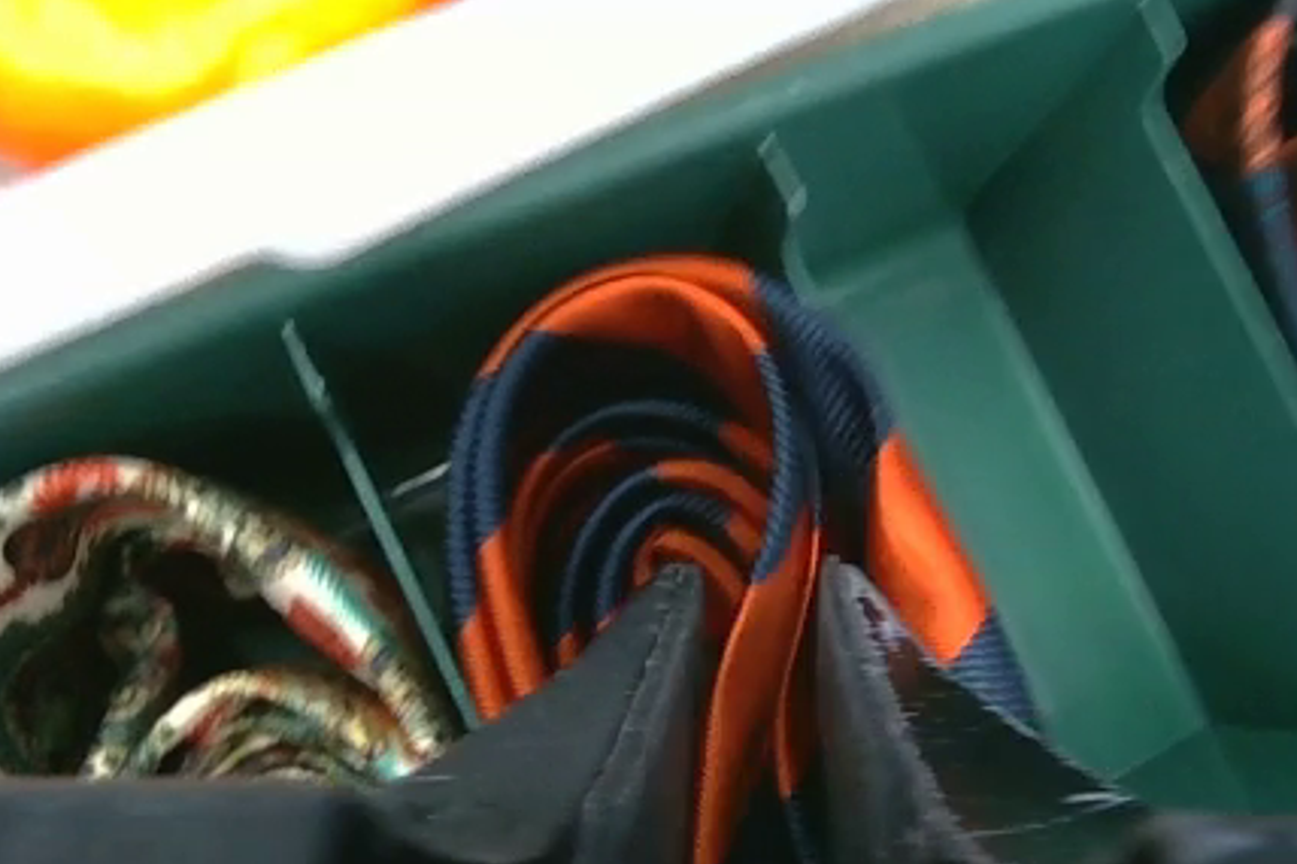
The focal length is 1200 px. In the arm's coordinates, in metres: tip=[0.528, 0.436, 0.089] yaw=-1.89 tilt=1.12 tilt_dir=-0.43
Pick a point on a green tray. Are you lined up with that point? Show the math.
Green tray: at (974, 183)
Spot straight below the gripper: (755, 589)
Offset right in the image ≈ 0.047 m
Offset up in the image ≈ 0.077 m
Image right, in the arm's axes = (cos(yaw), sin(yaw)) = (cos(-1.89), sin(-1.89)) = (-0.314, -0.949)
Image up, in the arm's axes = (-sin(yaw), cos(yaw)) = (0.949, -0.314)
Move = offset right × image right + offset up × image up = 0.047 × (-0.314, -0.949) + 0.077 × (0.949, -0.314) = (0.058, -0.069) m
Goal = tip + move = (0.528, 0.436) + (0.058, -0.069) = (0.586, 0.367) m
Distance to move = √(0.058² + (-0.069)²) = 0.090 m
Lined up (within 0.02 m)? 0.090 ≥ 0.02, so no
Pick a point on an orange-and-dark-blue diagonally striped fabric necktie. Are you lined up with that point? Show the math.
Orange-and-dark-blue diagonally striped fabric necktie: at (671, 413)
Spot straight below the gripper: (755, 589)
Offset right in the image ≈ -0.011 m
Offset up in the image ≈ 0.023 m
Image right, in the arm's axes = (cos(yaw), sin(yaw)) = (cos(-1.89), sin(-1.89)) = (-0.314, -0.949)
Image up, in the arm's axes = (-sin(yaw), cos(yaw)) = (0.949, -0.314)
Move = offset right × image right + offset up × image up = -0.011 × (-0.314, -0.949) + 0.023 × (0.949, -0.314) = (0.025, 0.003) m
Goal = tip + move = (0.528, 0.436) + (0.025, 0.003) = (0.553, 0.439) m
Distance to move = √(0.025² + 0.003²) = 0.025 m
Lined up (within 0.02 m)? 0.025 ≥ 0.02, so no
